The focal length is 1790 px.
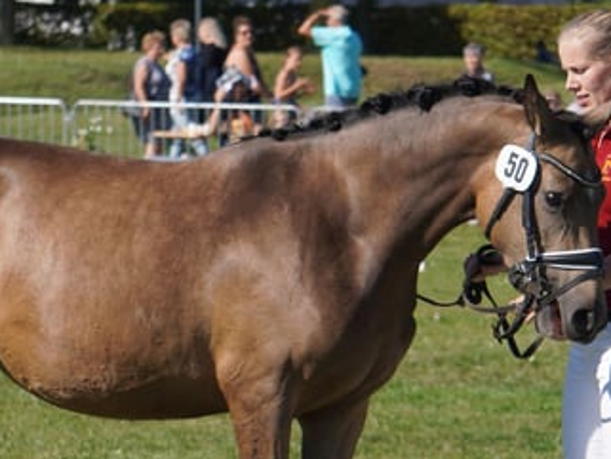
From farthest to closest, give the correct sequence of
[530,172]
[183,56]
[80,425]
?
[183,56]
[80,425]
[530,172]

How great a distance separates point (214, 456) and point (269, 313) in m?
4.42

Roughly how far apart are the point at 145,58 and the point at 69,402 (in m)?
16.4

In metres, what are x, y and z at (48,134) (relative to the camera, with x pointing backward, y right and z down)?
(-22.68, -3.24, -1.19)

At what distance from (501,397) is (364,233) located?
19.7 ft

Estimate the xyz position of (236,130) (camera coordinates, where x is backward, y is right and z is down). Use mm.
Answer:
(-19712, -751, -1081)

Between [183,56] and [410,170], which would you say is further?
[183,56]

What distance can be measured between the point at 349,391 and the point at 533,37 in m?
33.7

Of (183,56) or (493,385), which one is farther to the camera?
(183,56)

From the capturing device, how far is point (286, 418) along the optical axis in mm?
5789

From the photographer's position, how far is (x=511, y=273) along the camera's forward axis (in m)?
5.59

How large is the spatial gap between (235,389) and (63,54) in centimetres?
2863

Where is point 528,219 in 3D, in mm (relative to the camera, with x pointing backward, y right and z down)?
(-5549, 690, -29)

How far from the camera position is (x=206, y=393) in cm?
599

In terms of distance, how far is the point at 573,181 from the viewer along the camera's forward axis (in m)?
5.54

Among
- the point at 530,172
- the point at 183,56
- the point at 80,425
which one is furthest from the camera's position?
the point at 183,56

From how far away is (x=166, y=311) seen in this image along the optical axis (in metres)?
5.87

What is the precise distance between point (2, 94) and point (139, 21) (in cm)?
1159

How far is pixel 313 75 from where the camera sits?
1255 inches

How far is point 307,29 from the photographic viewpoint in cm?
2090

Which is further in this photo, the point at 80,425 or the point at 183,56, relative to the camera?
the point at 183,56

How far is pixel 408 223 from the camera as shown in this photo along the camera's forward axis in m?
5.84

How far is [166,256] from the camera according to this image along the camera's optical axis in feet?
19.3
